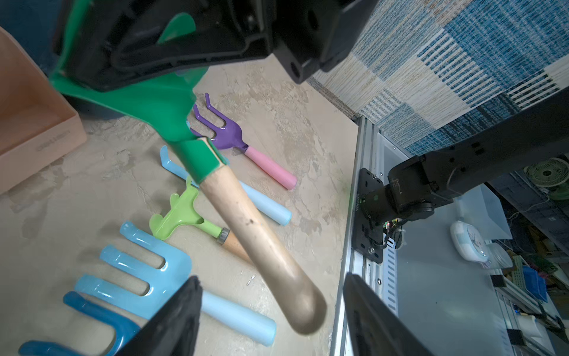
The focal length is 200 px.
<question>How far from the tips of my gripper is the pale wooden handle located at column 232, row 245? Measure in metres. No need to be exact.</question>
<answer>~0.17 metres.</answer>
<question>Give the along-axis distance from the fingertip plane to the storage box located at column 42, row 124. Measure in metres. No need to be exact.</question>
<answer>~0.16 metres.</answer>
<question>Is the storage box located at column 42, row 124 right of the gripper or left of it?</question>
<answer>Left.</answer>
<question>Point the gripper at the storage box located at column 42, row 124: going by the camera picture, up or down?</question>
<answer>Up.</answer>
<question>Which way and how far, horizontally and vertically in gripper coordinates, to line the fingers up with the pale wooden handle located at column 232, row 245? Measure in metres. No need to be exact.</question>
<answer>0.06 metres to the left and 0.10 metres down.</answer>
